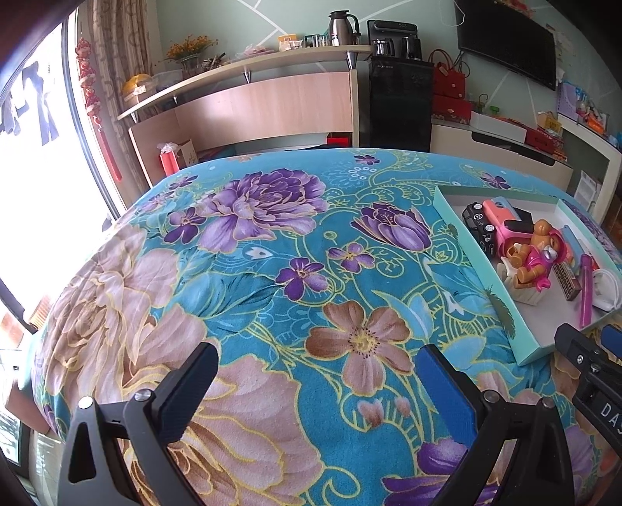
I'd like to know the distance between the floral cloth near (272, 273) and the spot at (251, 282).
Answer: 2.2cm
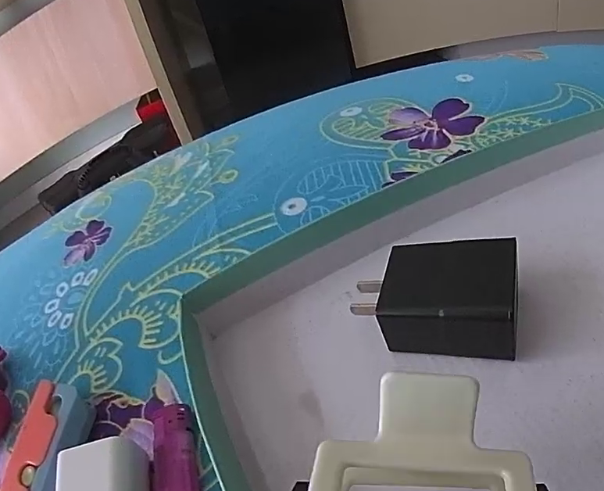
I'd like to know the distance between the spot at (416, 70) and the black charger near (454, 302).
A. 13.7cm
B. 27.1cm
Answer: B. 27.1cm
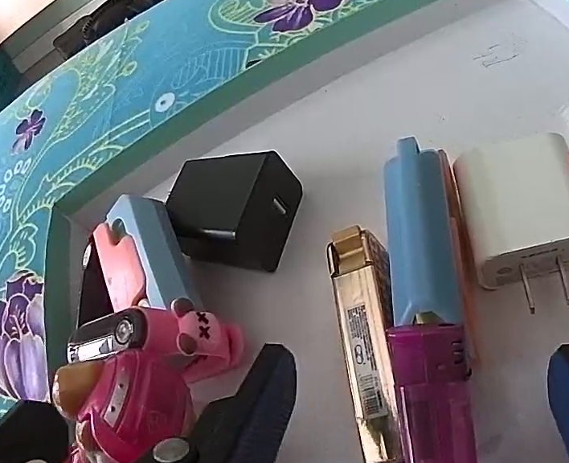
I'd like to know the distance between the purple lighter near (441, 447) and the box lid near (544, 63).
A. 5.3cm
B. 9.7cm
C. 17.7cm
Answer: C. 17.7cm
